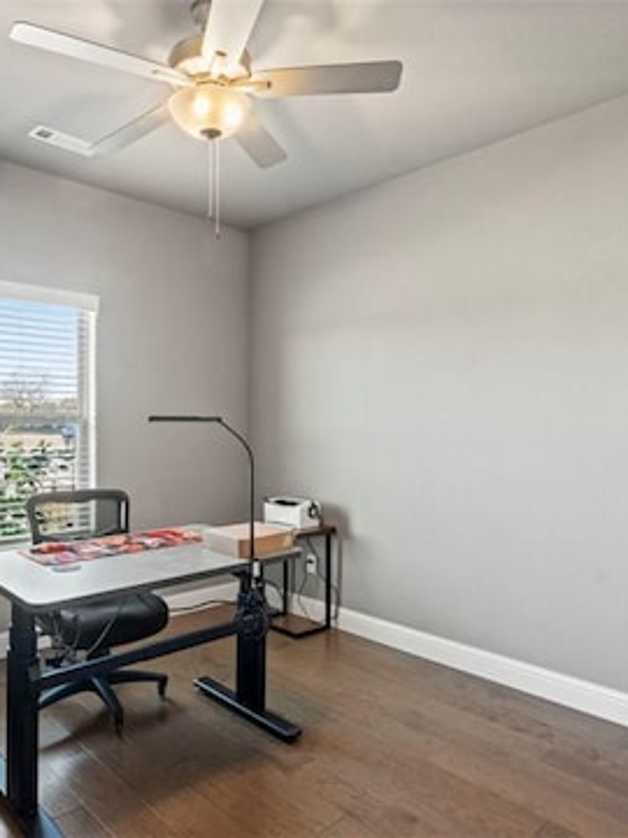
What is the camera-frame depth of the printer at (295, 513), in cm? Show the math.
Edge pixels: (263, 509), (322, 515)
Actual span across the line of sight ≈ 37.9 cm
Span in the image = √((322 − 263)² + (515 − 509)²) = 59 px
Focal length ≈ 620 px
Distance = focal length × actual span / span in the image = 620 × 37.9 / 59 = 398.3 cm
